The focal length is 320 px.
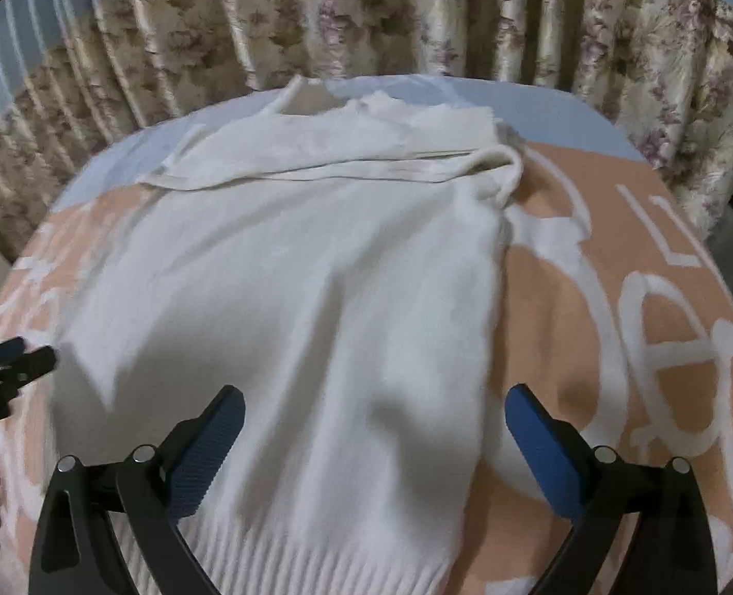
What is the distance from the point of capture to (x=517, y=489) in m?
0.120

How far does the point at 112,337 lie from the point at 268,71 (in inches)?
27.32

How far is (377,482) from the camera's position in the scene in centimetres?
12.9

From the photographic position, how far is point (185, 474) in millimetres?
64

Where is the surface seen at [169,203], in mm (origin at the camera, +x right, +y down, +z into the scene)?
(-213, -101, 285)

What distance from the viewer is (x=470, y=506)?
12.0 cm

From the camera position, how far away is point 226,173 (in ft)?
0.925

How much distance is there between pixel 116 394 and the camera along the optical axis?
0.164 meters

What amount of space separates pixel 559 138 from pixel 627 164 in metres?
0.098

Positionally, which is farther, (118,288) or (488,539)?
(118,288)

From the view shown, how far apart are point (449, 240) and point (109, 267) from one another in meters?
0.315

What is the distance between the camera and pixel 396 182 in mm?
250

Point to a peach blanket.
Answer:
(681, 341)

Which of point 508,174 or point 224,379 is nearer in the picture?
point 224,379

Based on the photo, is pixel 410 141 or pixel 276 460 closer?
pixel 276 460

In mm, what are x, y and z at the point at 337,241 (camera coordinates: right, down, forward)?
(-20, -38, 215)

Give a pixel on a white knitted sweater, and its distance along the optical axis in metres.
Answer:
(289, 299), 0.191 metres

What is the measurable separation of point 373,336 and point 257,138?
0.271 meters

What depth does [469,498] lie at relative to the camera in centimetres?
12.2
